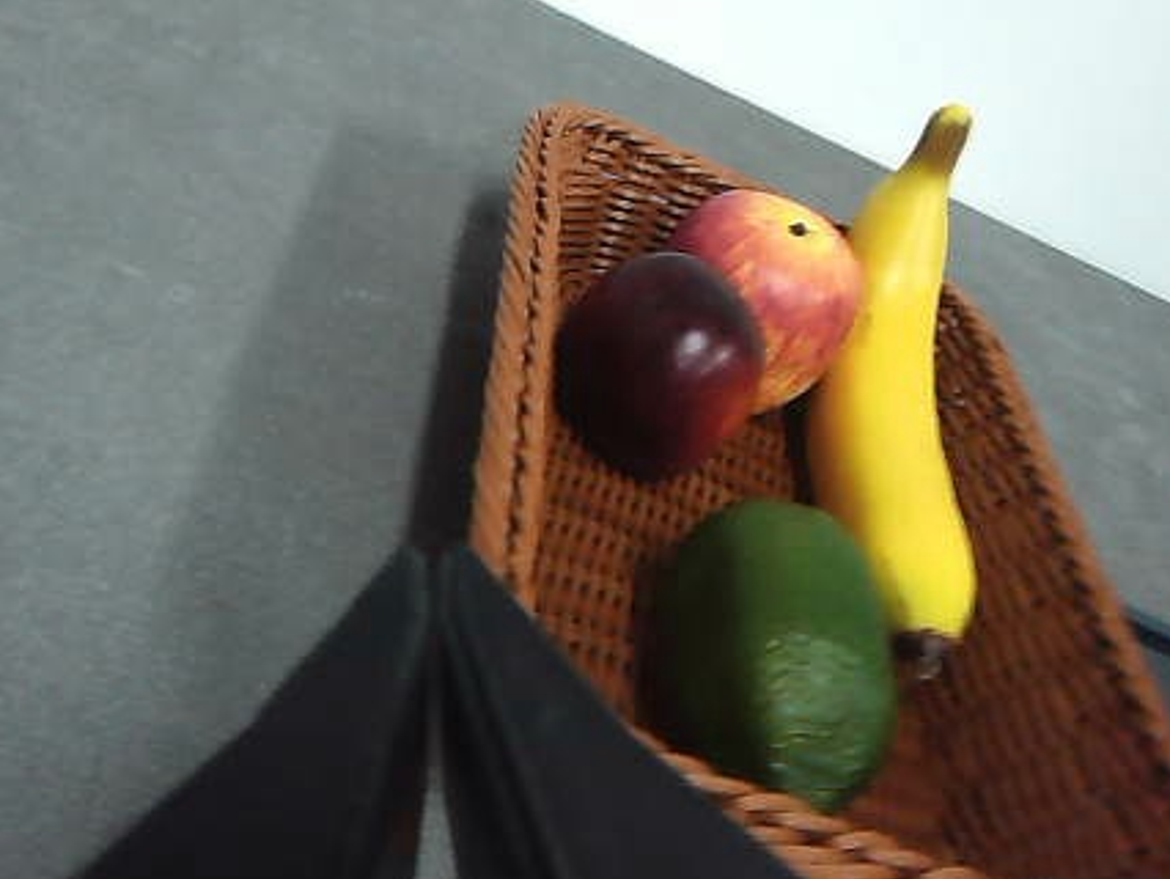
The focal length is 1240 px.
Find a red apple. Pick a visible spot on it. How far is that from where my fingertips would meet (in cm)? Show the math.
Where the fingertips would meet: at (445, 584), depth ≈ 12.3 cm
Red apple: at (778, 287), depth ≈ 40.8 cm
Ahead = object depth - fingertip depth = 40.8 - 12.3 = 28.5 cm
Right of the fingertips ≈ 11.1 cm
Down from the fingertips ≈ -2.9 cm
Total distance = √(ahead² + right² + down²) = √(28.5² + 11.1² + (-2.9)²) = 30.7 cm
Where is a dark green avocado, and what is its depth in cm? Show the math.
Position in the image: (773, 649)
Edges: (651, 594), (896, 690)
Apparent size = √((896 - 651)² + (690 - 594)²) = 263 px
Actual size ≈ 6.3 cm
Distance from the camera = focal length · actual size / apparent size = 1240 · 6.3 / 263 = 29.7 cm
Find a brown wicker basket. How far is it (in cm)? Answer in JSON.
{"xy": [1075, 781], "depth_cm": 32.4}
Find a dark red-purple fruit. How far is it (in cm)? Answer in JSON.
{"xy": [660, 361], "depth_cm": 36.6}
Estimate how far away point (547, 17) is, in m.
0.726
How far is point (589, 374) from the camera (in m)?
0.379
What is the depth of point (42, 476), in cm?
31.1
